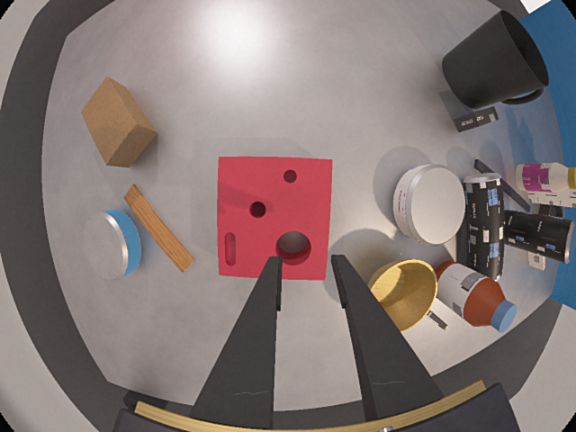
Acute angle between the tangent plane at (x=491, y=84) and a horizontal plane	89°
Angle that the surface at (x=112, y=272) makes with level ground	0°
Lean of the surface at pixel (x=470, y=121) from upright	0°
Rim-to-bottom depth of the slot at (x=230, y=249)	0.5 cm
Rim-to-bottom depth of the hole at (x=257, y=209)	2.4 cm
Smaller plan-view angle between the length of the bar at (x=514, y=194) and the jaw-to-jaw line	19°
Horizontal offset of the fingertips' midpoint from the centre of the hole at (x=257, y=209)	4.5 cm
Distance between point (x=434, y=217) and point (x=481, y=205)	7.5 cm
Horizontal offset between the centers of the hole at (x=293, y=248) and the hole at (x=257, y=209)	4.4 cm
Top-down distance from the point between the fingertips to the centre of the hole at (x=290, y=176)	5.5 cm
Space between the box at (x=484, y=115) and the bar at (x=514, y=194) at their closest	4.1 cm
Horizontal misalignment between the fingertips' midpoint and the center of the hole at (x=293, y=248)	0.9 cm
